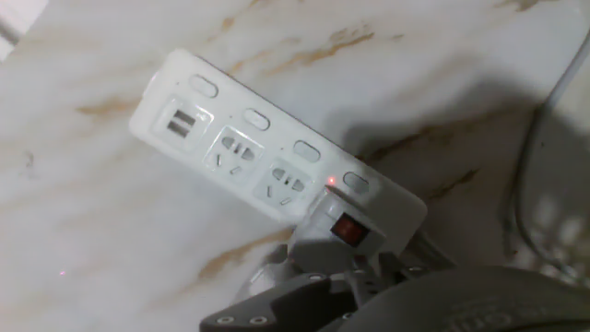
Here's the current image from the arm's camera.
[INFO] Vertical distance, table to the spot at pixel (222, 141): 3.1 centimetres
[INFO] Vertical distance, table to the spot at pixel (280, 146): 3.1 centimetres
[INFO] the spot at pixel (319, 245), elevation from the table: 9.1 centimetres
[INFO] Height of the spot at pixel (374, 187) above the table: 3.0 centimetres
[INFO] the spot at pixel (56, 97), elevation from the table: 0.0 centimetres
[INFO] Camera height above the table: 32.4 centimetres
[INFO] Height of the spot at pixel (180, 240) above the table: 0.0 centimetres
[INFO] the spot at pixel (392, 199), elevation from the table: 3.0 centimetres
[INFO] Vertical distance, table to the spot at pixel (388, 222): 3.0 centimetres
